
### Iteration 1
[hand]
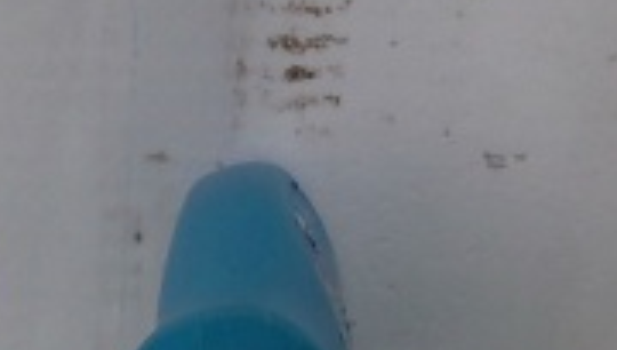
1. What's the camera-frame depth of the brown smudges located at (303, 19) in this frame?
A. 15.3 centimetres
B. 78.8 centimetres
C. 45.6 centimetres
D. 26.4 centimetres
D

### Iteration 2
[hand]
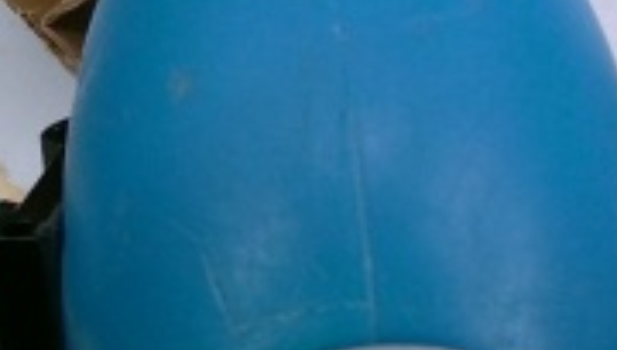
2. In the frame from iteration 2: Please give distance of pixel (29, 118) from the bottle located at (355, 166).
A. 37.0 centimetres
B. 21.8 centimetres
A
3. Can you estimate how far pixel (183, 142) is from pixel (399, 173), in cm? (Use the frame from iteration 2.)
2.1 centimetres

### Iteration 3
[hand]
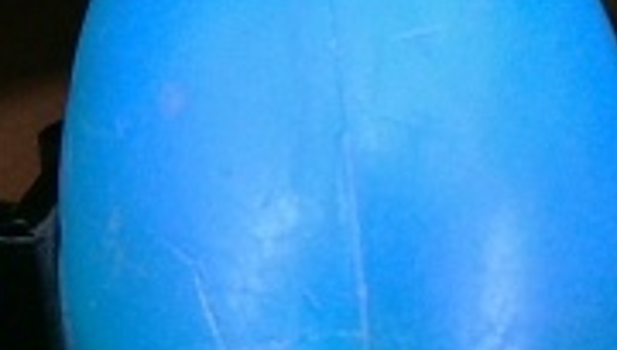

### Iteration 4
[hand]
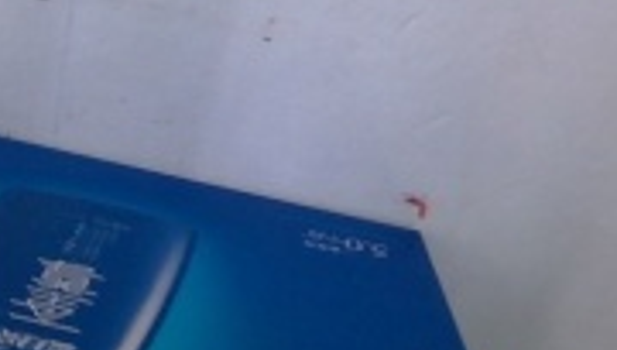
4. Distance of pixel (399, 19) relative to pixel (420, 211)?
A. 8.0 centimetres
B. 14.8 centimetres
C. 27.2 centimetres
A
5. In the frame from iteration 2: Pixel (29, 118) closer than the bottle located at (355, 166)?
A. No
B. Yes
A
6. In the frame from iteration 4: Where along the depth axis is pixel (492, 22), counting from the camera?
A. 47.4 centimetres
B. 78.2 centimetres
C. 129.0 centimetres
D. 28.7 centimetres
D
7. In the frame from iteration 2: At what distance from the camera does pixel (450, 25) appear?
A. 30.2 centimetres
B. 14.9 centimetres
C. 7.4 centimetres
C
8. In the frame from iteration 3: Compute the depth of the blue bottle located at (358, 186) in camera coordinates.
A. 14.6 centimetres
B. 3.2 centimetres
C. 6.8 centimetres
C
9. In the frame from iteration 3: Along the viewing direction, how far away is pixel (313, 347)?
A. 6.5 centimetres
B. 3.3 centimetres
A
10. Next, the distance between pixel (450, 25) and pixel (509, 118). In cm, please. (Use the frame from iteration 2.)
1.1 centimetres
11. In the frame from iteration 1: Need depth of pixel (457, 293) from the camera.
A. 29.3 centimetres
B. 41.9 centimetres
A
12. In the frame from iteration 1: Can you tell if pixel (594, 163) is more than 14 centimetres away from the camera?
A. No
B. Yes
B
